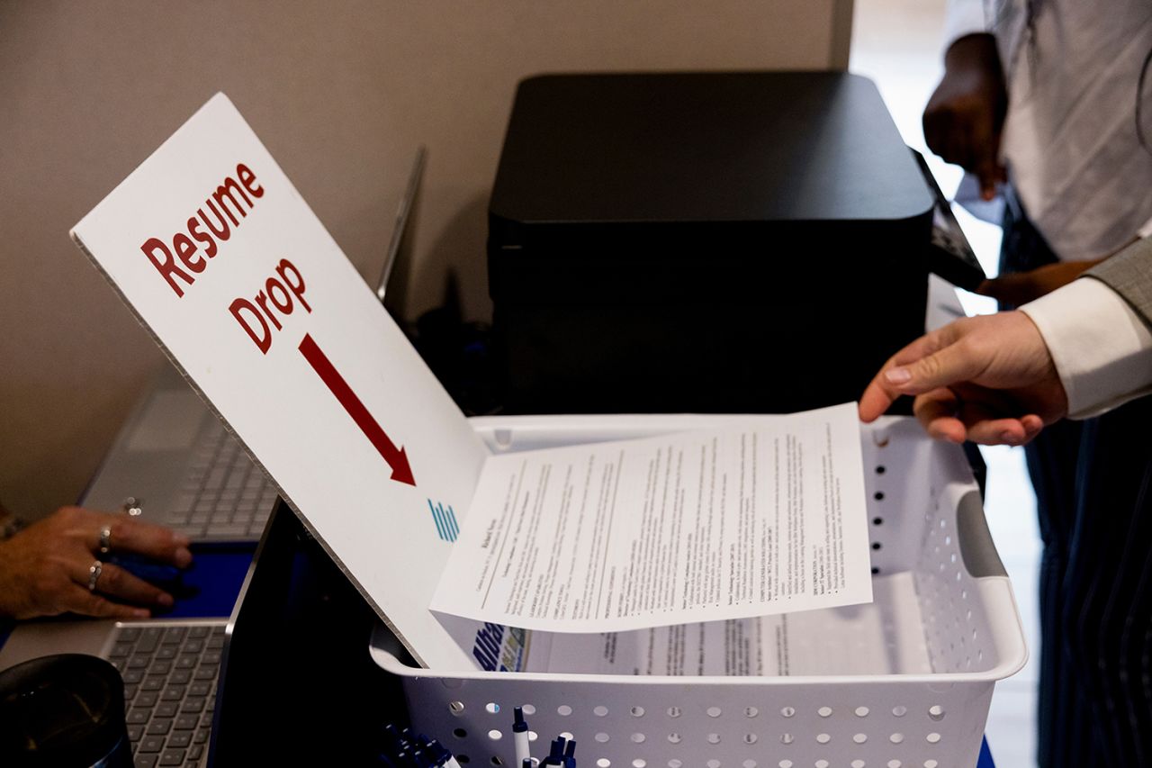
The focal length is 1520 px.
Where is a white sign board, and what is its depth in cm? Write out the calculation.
Pixel: (294, 361)
Edge pixels: (156, 153), (473, 665)
Apparent span = sqrt((473 - 156)^2 + (665 - 153)^2) = 602 px
Actual span ≈ 38.5 cm
Depth = focal length * actual span / apparent span = 1520 * 38.5 / 602 = 97.2 cm
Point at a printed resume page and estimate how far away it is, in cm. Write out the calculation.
Pixel: (666, 528)
Edge pixels: (448, 559), (863, 501)
Apparent span = sqrt((863 - 448)^2 + (559 - 501)^2) = 419 px
Actual span ≈ 28.5 cm
Depth = focal length * actual span / apparent span = 1520 * 28.5 / 419 = 103.4 cm
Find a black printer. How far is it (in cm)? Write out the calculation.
Pixel: (702, 241)
Edge pixels: (490, 258), (930, 224)
Apparent span = sqrt((930 - 490)^2 + (258 - 224)^2) = 441 px
Actual span ≈ 33.9 cm
Depth = focal length * actual span / apparent span = 1520 * 33.9 / 441 = 116.8 cm
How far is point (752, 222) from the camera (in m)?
1.12
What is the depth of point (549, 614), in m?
0.98
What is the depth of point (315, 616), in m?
1.08
